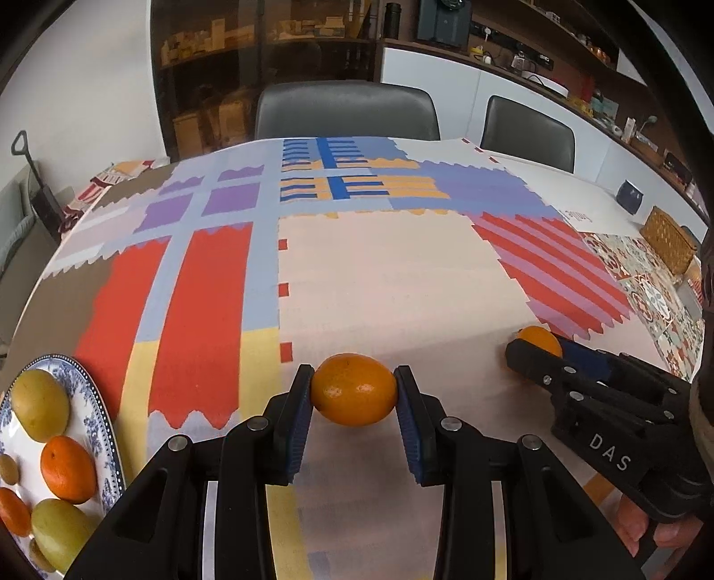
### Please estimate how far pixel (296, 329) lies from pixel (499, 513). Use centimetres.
15.7 centimetres

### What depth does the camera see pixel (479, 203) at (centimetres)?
28.9 centimetres

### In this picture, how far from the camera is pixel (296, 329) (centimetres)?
16.2 centimetres

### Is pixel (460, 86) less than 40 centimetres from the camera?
No

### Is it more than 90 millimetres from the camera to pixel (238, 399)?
Yes

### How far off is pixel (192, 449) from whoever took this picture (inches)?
2.4 inches

